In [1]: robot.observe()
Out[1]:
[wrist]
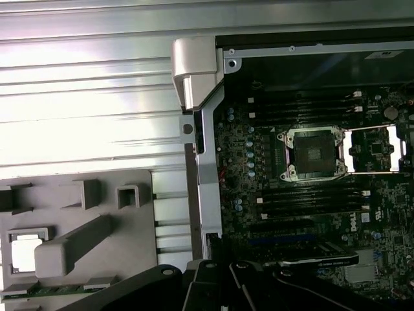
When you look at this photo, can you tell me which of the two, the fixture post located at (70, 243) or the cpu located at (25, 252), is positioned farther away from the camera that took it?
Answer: The cpu, I'd say.
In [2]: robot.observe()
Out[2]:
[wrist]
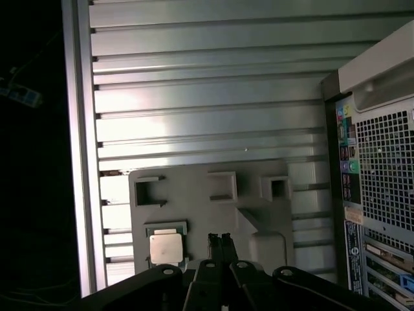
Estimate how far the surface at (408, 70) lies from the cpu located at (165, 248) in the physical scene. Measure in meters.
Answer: It comes to 0.317 m.
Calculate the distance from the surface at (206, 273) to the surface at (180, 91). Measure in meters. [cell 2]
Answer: Roughly 0.289 m in a straight line.
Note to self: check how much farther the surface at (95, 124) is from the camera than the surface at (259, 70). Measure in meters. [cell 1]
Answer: by 0.119 m
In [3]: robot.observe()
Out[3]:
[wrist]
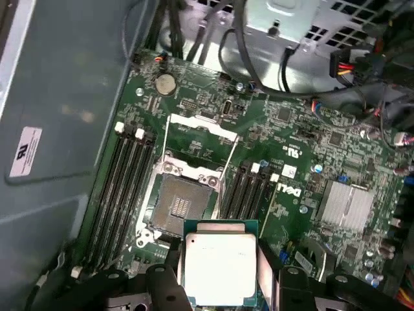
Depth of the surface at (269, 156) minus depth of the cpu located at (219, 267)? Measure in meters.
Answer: Roughly 0.115 m.
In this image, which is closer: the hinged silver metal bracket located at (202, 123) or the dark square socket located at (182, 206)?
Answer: It looks like the hinged silver metal bracket is nearer.
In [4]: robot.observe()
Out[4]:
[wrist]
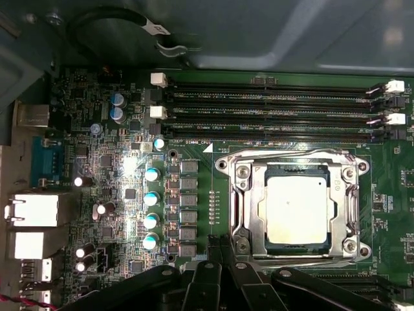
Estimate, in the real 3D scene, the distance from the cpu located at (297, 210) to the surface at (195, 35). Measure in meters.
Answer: Close to 0.121 m.
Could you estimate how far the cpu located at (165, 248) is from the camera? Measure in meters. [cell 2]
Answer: Roughly 0.332 m from the viewpoint.
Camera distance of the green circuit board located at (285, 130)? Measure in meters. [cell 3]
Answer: The green circuit board located at (285, 130) sits about 0.261 m away.
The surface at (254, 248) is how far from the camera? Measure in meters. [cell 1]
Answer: Roughly 0.332 m from the viewpoint.
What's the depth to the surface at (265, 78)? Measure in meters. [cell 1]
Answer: Roughly 0.302 m from the viewpoint.
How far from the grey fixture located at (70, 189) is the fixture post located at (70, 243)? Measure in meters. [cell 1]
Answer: The distance is about 0.145 m.
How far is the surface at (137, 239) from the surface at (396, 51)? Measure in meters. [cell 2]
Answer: Close to 0.349 m.
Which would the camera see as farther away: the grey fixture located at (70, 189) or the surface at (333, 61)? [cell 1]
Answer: The grey fixture located at (70, 189) is further away.
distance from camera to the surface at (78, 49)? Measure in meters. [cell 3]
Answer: Estimated at 0.170 m.
